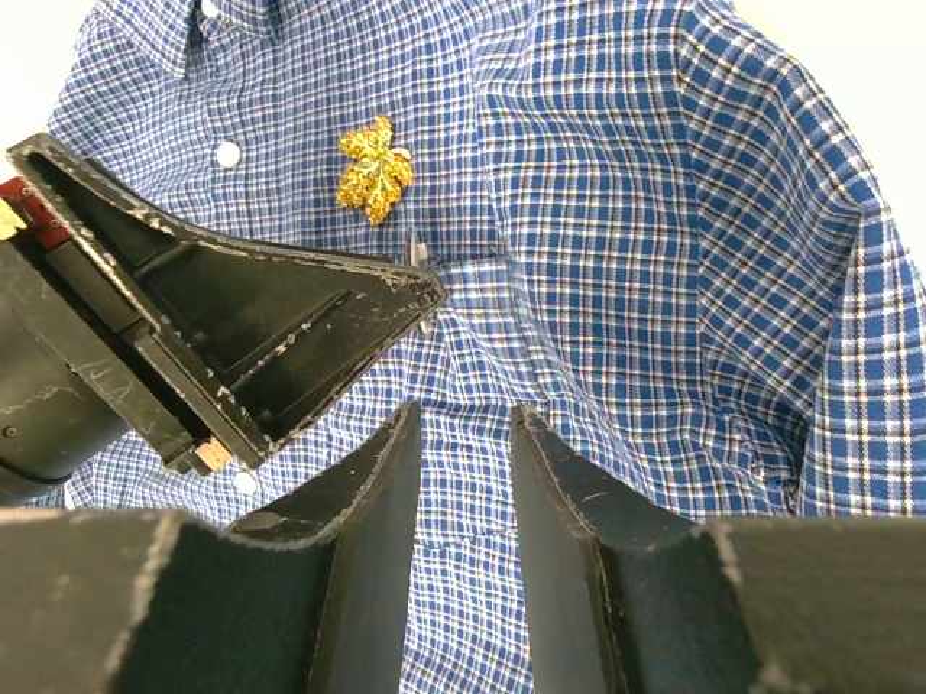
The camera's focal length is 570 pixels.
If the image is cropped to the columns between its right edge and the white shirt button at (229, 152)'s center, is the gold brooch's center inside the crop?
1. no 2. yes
2
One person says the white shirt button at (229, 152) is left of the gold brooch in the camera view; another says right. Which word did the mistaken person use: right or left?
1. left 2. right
2
